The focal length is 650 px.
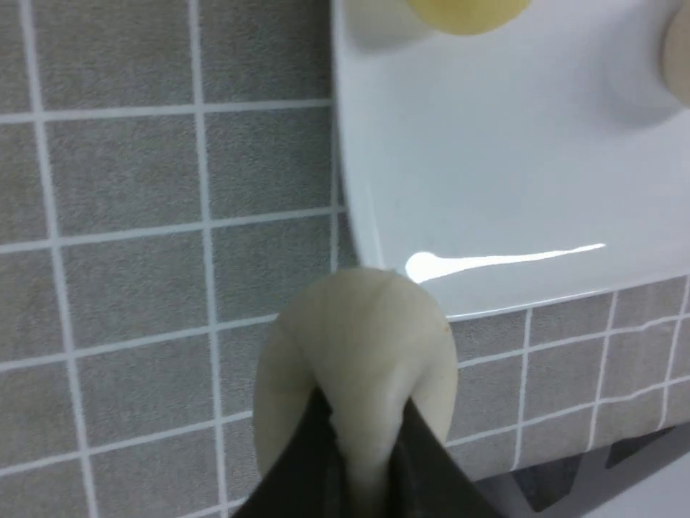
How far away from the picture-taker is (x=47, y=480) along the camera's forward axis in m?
0.231

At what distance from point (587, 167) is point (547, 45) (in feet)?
0.180

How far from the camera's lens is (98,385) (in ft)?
0.751

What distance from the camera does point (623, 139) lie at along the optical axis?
10.96 inches

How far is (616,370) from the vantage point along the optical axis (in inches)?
13.02

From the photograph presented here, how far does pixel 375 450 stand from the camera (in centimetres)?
9.1

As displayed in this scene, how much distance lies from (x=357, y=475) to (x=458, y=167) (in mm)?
170

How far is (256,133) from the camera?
0.741 feet

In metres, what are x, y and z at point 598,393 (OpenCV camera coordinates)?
(0.127, 0.067, 0.329)

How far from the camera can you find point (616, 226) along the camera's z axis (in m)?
0.288

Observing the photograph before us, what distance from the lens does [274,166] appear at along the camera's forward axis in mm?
232

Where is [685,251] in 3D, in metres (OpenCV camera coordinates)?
(0.158, -0.003, 0.307)

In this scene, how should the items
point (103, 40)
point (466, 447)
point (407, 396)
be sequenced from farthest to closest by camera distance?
point (466, 447), point (103, 40), point (407, 396)

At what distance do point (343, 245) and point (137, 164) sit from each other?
0.271 feet

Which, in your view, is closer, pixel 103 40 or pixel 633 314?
pixel 103 40

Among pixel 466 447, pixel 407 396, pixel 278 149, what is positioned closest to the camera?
pixel 407 396

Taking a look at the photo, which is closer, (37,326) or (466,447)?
(37,326)

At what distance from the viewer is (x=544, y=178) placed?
10.36 inches

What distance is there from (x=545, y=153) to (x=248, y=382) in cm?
14.8

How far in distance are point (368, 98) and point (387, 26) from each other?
24mm

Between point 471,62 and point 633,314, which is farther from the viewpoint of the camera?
point 633,314

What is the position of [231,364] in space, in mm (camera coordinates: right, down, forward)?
(-44, 41, 248)

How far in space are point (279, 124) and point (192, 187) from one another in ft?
0.124
